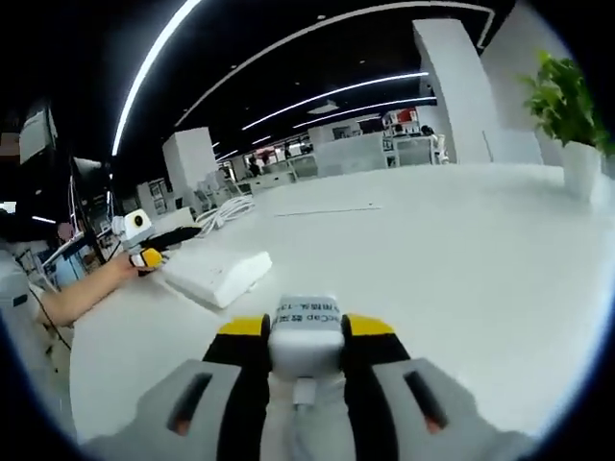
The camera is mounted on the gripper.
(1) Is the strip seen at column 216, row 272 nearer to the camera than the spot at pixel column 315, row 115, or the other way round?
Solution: Between the strip seen at column 216, row 272 and the spot at pixel column 315, row 115, the nearer to the camera turns out to be the strip seen at column 216, row 272.
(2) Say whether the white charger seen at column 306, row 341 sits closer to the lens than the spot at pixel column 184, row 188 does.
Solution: Yes
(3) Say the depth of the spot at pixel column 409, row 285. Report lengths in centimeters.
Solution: From the viewpoint of this photo, the spot at pixel column 409, row 285 is 16.7 centimeters away.
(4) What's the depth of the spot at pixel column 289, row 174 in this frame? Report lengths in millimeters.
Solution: In this image, the depth of the spot at pixel column 289, row 174 is roughly 2730 millimeters.
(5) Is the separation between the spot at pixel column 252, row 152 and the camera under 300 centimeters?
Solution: No
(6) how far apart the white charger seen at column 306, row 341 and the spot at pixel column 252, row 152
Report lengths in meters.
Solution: The segment joining the white charger seen at column 306, row 341 and the spot at pixel column 252, row 152 has a length of 5.498 meters.
